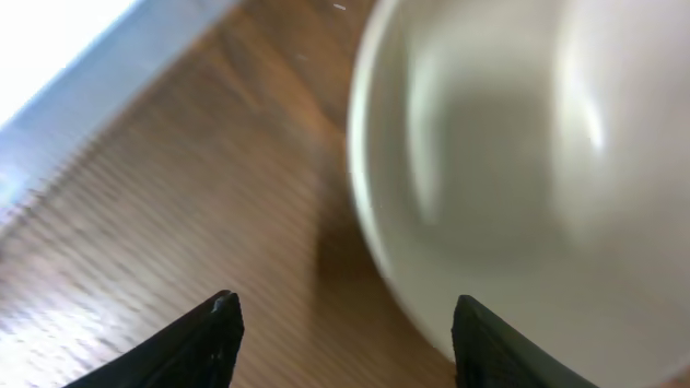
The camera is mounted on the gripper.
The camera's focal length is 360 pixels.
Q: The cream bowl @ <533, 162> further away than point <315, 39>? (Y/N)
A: Y
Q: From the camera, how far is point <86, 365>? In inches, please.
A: about 5.5 inches
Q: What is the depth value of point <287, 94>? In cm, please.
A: about 15.4 centimetres
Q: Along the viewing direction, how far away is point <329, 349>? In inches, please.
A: about 6.4 inches
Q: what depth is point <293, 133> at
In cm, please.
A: about 15.5 centimetres
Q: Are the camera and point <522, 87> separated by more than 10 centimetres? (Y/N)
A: Y
